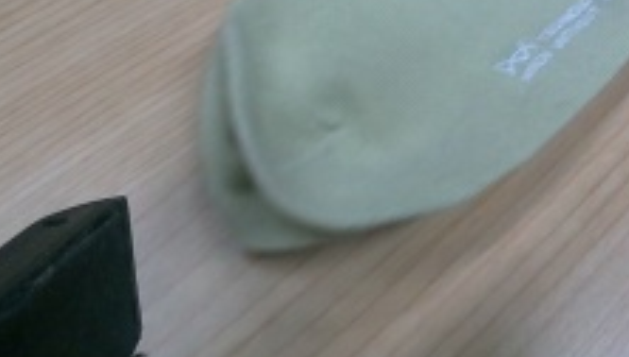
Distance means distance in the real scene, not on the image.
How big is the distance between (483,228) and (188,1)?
93 millimetres

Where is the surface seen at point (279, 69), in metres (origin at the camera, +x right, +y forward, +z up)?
(-0.008, 0.153, 0.026)

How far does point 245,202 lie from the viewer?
0.457 feet

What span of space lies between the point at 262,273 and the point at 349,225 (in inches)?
0.86

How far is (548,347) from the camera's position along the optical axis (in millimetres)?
126

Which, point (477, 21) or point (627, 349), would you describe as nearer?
point (627, 349)

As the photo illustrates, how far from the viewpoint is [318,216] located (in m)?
0.14

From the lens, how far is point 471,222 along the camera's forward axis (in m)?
0.14

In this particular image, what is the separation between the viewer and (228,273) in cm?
13.3

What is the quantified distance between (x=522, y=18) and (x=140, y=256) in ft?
0.37

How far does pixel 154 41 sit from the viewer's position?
0.16m

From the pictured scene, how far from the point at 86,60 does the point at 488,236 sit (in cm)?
10.4

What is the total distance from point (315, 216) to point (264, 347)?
3.0cm

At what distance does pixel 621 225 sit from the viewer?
13.7cm

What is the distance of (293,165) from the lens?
0.14 meters

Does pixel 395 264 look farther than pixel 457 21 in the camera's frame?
No

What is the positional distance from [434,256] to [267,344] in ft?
0.13

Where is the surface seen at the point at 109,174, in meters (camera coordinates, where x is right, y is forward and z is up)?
(-0.046, 0.142, 0.001)

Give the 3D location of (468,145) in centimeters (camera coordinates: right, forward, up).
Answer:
(3.7, 14.5, 0.8)

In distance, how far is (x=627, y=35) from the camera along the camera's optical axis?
15.5 centimetres
